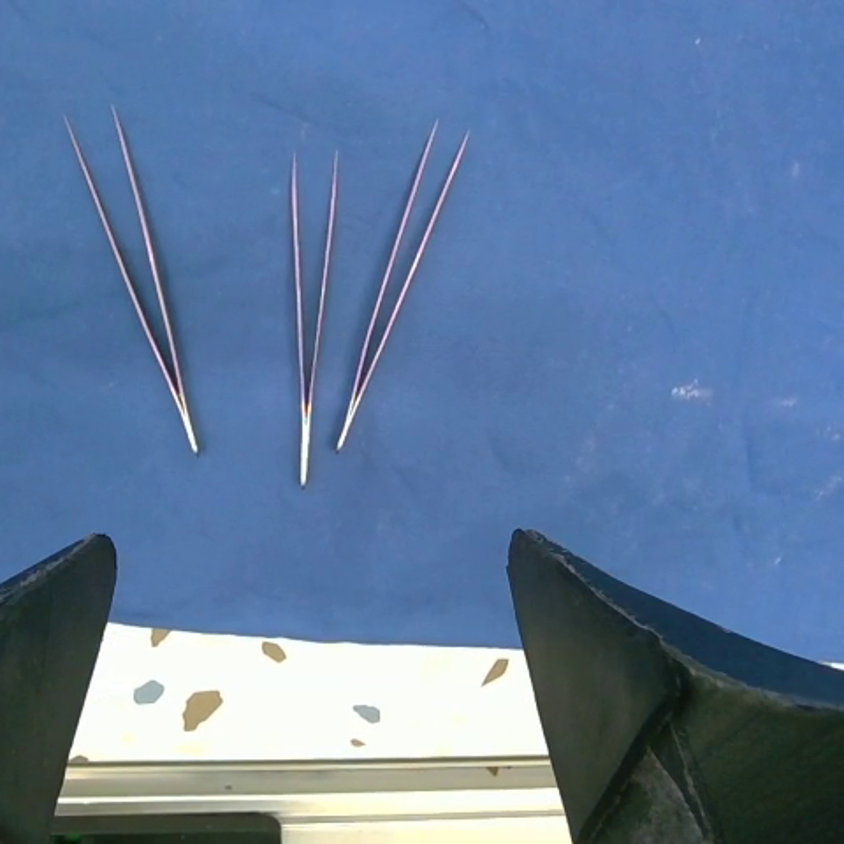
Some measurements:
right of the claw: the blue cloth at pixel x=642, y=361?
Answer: Yes.
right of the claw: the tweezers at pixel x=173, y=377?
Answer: No.
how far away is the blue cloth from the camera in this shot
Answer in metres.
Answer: 0.286
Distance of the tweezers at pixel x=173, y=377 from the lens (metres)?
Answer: 0.273
